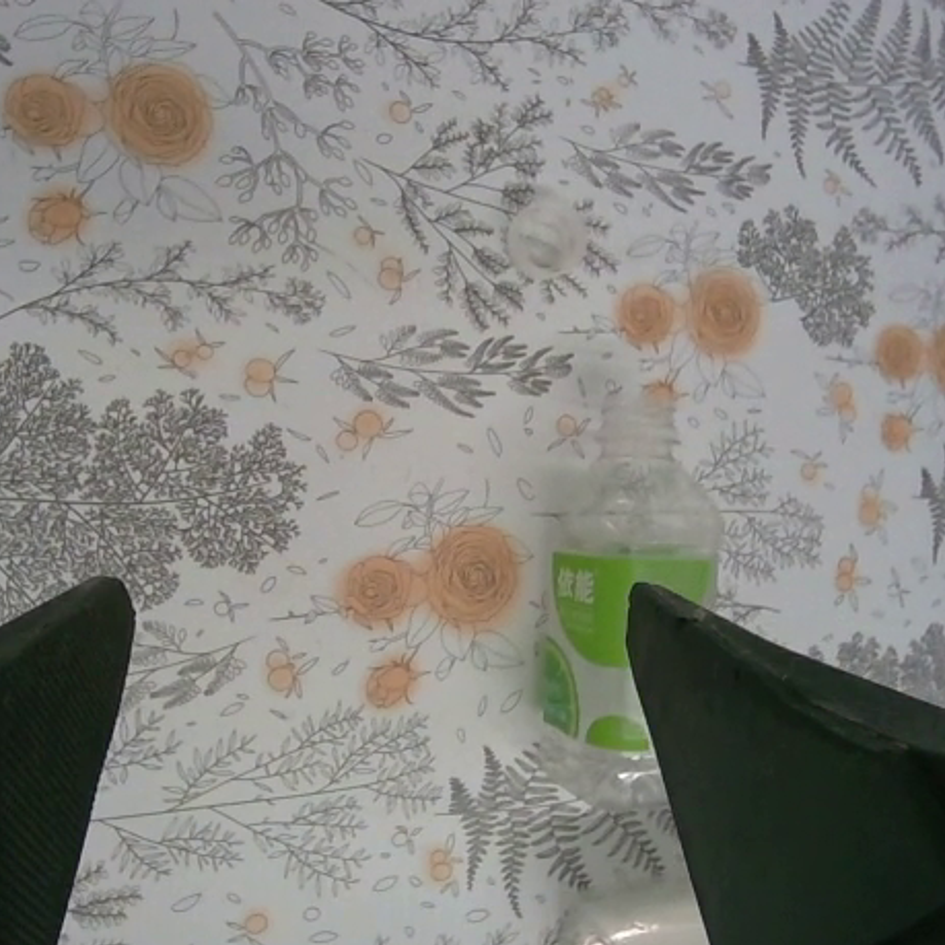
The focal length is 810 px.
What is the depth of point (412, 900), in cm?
33.6
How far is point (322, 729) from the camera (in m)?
0.325
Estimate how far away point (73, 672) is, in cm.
12.3
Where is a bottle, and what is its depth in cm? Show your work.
Pixel: (645, 523)
Edges: (579, 794), (672, 406)
Span in pixels = sqrt((672 - 579)**2 + (794 - 406)**2) = 399 px
True span ~ 16.5 cm
Depth = focal length * true span / span in pixels = 810 * 16.5 / 399 = 33.5 cm
